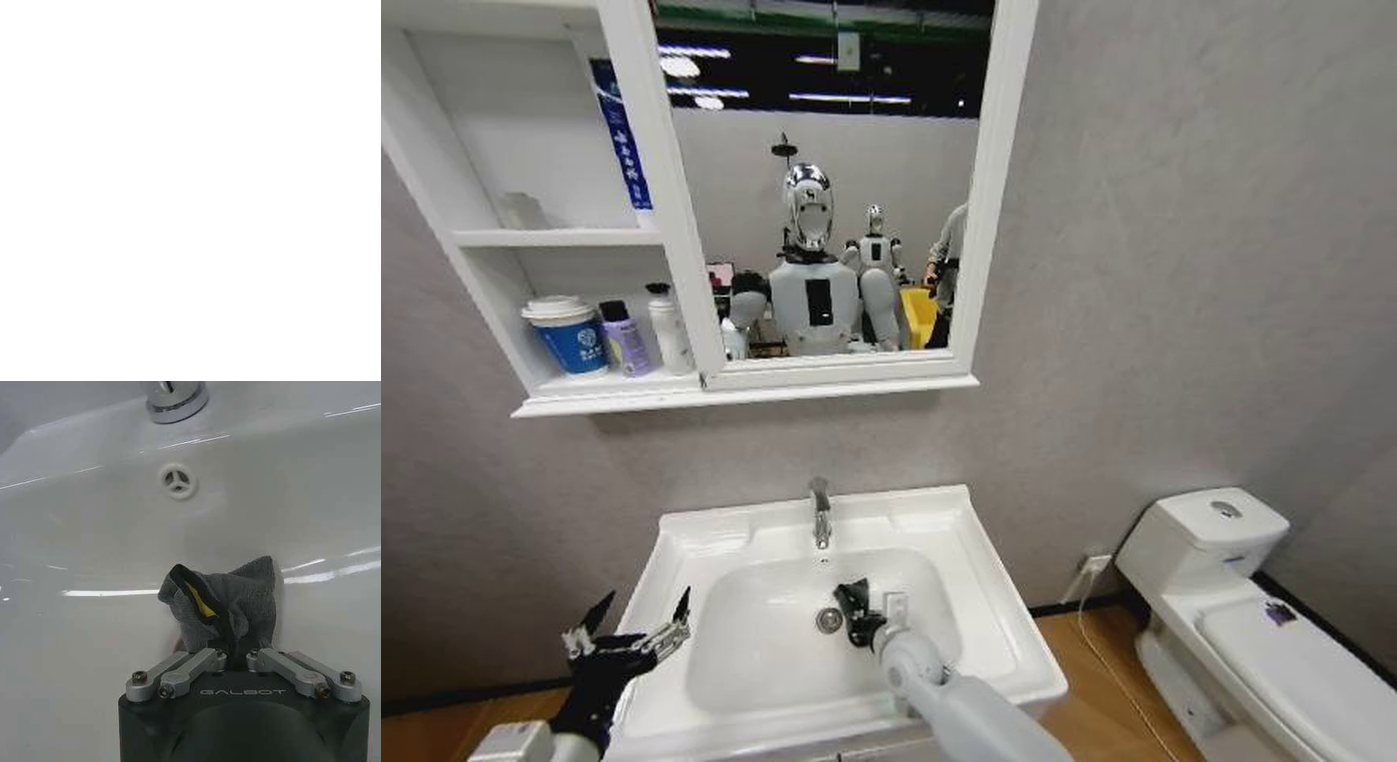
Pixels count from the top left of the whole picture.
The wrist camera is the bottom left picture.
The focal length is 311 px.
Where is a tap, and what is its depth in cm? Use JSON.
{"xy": [177, 397], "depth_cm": 23.2}
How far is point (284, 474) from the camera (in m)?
0.21
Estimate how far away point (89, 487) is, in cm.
24.7
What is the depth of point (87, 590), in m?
0.30
